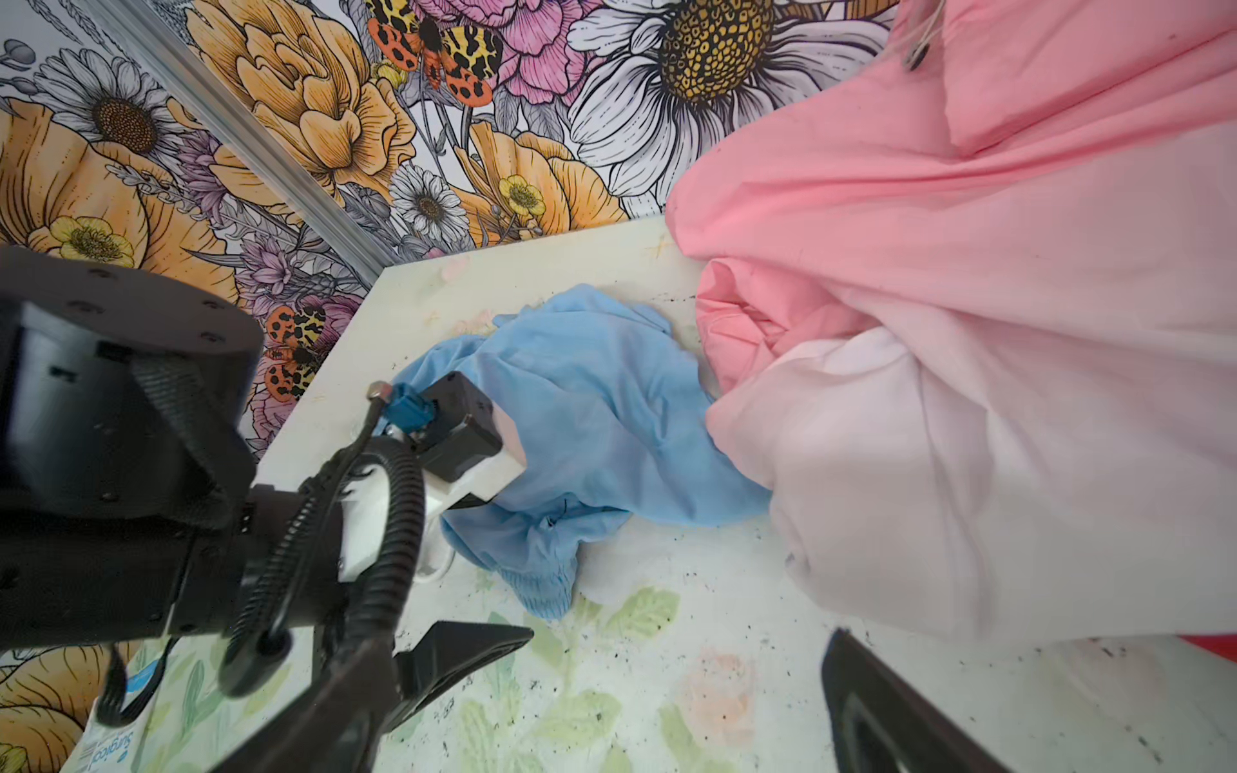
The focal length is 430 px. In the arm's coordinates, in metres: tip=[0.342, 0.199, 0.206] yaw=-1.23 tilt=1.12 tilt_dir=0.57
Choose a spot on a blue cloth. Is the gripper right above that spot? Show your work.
Blue cloth: at (582, 366)
Where the gripper would land: (749, 695)
Error right in the picture ≈ -0.092 m
Error up in the picture ≈ 0.223 m
Picture right, in the arm's axes = (cos(yaw), sin(yaw)) = (cos(-1.23), sin(-1.23)) = (0.334, -0.942)
Picture up, in the arm's axes = (-sin(yaw), cos(yaw)) = (0.942, 0.334)
Move = error right × picture right + error up × picture up = -0.092 × (0.334, -0.942) + 0.223 × (0.942, 0.334) = (0.179, 0.161) m
New position = tip + move = (0.342, 0.199) + (0.179, 0.161) = (0.521, 0.360) m
Length of the move = √(0.179² + 0.161²) = 0.241 m
Lined up (within 0.02 m)? 0.241 ≥ 0.02, so no
